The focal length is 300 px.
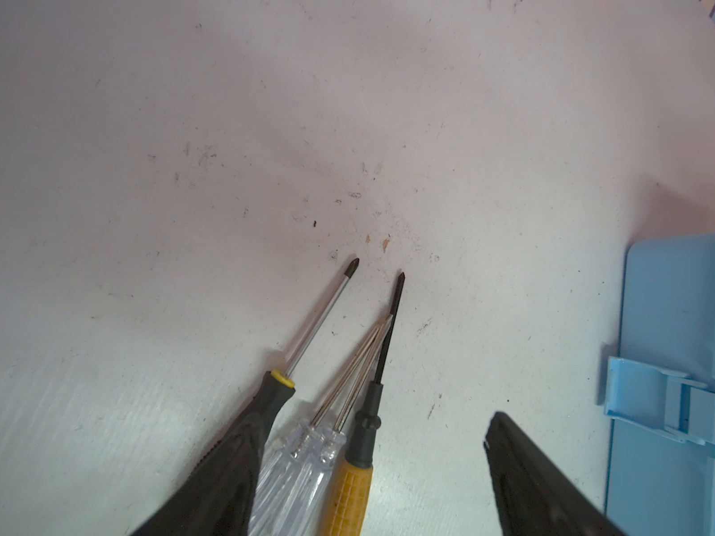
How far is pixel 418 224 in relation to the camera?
0.660 feet

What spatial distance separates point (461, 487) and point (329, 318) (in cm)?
15.1

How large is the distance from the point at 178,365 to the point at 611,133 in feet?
1.251

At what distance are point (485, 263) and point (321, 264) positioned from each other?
12.3 centimetres

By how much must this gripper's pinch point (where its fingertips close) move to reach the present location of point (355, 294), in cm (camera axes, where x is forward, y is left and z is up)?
(9.3, 0.5, 3.4)

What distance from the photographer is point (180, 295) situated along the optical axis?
159mm

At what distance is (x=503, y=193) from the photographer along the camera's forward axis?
0.224 meters

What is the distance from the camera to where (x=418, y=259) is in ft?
0.660

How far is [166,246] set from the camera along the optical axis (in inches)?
6.20

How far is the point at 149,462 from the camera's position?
0.155 meters

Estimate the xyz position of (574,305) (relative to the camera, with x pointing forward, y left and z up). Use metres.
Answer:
(0.247, -0.187, -0.030)

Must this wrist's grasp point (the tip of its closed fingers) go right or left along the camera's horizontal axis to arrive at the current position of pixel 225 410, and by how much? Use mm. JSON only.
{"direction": "left", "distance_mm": 75}

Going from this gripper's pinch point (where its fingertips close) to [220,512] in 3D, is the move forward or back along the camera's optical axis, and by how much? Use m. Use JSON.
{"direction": "back", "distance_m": 0.020}

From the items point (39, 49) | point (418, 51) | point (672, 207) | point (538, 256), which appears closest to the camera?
point (39, 49)

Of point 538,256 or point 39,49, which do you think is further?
point 538,256

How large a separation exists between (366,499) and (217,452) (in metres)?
0.129

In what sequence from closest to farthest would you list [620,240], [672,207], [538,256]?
[538,256] → [620,240] → [672,207]

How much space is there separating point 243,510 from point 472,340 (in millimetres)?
173

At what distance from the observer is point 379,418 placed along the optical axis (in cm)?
18.1

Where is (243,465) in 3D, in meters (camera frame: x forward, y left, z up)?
(0.084, 0.031, -0.050)

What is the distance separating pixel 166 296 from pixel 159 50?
11.7 cm

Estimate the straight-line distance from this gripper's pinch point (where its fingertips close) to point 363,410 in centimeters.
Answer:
9.2

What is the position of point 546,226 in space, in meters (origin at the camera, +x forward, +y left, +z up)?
(0.238, -0.156, 0.032)

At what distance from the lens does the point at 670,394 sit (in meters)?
0.214

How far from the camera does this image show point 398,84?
0.647ft

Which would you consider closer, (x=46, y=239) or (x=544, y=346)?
(x=46, y=239)
